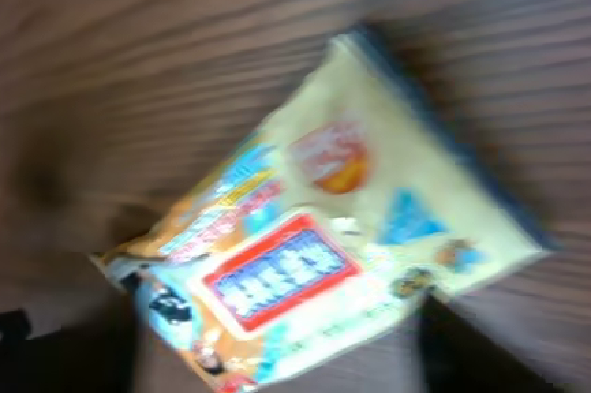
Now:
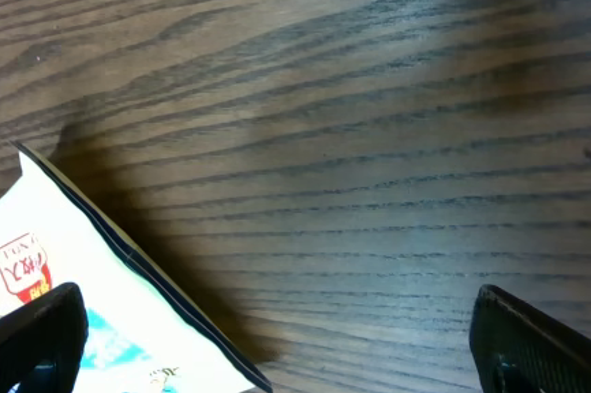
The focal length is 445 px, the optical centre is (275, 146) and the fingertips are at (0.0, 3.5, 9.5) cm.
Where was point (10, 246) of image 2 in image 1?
[306, 140]
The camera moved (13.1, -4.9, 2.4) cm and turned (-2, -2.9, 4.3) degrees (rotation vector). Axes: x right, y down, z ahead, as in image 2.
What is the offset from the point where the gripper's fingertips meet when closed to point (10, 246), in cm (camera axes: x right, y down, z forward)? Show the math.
Match in image 1: (306, 140)
Lens distortion: small
With the camera's turn undone = (306, 140) rotated by (2, 2.9, -4.3) degrees = (328, 121)
Parallax in x = 328 − 10 = 318 px
Pixels from centre = 328 − 275 = 53 px
Depth = (focal length × move right − pixels from centre × move ahead) ÷ parallax = (445 × 13.1 − 53 × 2.4) ÷ 318 = (5829.5 − 127.2) ÷ 318 = 5702.3 ÷ 318 = 17.9 cm
Right of the camera ≈ -10.8 cm
Down from the camera ≈ 4.1 cm
Offset = (right, down, depth) − fingertips = (-10.8, 4.1, 17.9) − (0.0, 3.5, 9.5) = (-10.8, 0.6, 8.4) cm
Between the fingers? no
